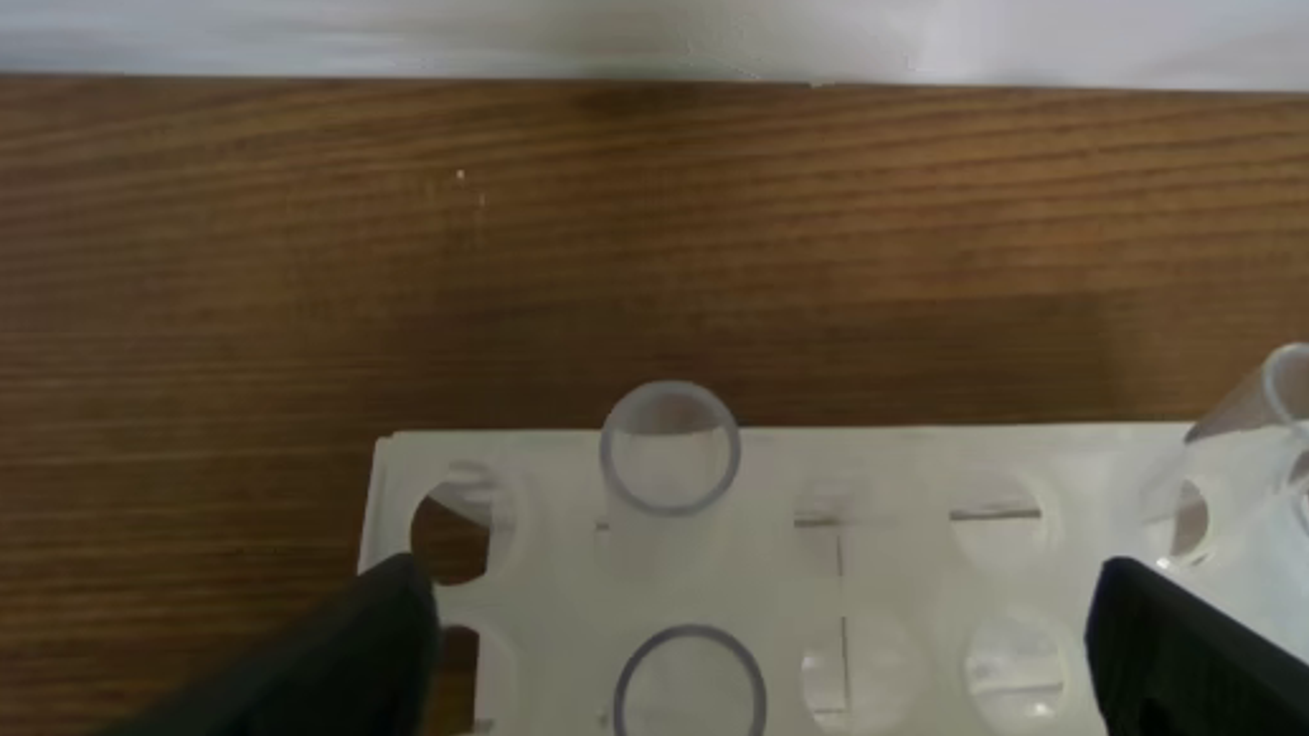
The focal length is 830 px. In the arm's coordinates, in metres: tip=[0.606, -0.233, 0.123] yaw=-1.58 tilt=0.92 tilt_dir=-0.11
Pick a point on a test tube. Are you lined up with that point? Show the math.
Test tube: at (1272, 463)
Where the gripper would land if lowered straight down: (739, 629)
Error right in the image ≈ 0.091 m
Error up in the image ≈ 0.030 m
Image right, in the arm's axes = (cos(yaw), sin(yaw)) = (cos(-1.58), sin(-1.58)) = (-0.009, -1.000)
Image up, in the arm's axes = (-sin(yaw), cos(yaw)) = (1.000, -0.009)
Move = error right * image right + error up * image up = 0.091 * (-0.009, -1.000) + 0.030 * (1.000, -0.009) = (0.029, -0.091) m
Target = tip + move = (0.606, -0.233) + (0.029, -0.091) = (0.635, -0.324) m
Distance to move = sqrt(0.029^2 + (-0.091)^2) = 0.096 m
Lined up (within 0.02 m)? 0.096 >= 0.02, so no
